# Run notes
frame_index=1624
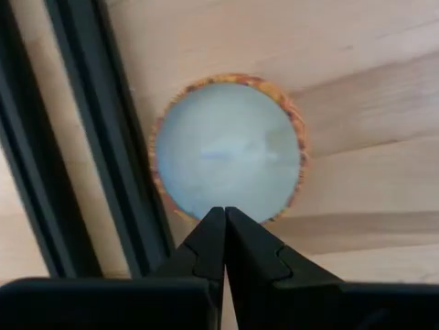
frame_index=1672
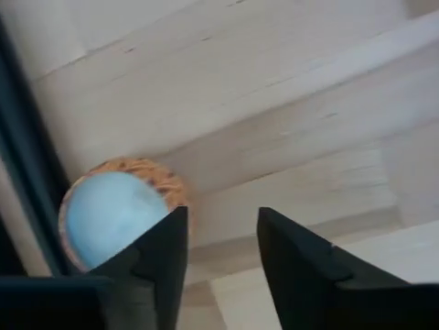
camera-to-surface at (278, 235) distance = 3 inches.
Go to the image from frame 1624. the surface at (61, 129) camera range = 7 inches.
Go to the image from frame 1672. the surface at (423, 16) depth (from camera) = 6 inches.
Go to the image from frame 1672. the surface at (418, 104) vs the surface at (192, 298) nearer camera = The surface at (418, 104).
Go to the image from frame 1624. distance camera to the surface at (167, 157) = 5 inches.
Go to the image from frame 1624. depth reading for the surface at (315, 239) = 6 inches.
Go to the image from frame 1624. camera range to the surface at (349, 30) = 5 inches.
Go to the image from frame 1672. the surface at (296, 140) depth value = 6 inches.
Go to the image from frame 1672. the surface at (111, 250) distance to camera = 6 inches.
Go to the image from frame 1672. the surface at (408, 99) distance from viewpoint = 6 inches.
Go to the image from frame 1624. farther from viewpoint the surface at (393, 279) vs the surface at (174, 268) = The surface at (393, 279).
